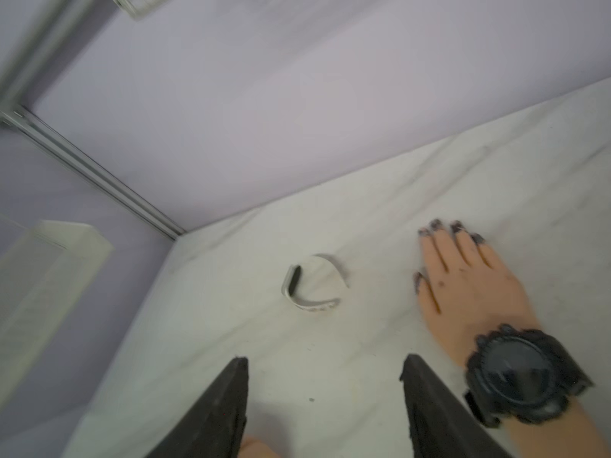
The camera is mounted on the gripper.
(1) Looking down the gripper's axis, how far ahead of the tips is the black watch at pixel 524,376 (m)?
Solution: 0.043 metres
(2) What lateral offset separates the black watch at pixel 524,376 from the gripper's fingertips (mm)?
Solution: 126 millimetres right
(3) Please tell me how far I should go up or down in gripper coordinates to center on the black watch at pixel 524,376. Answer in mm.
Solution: 64 millimetres down
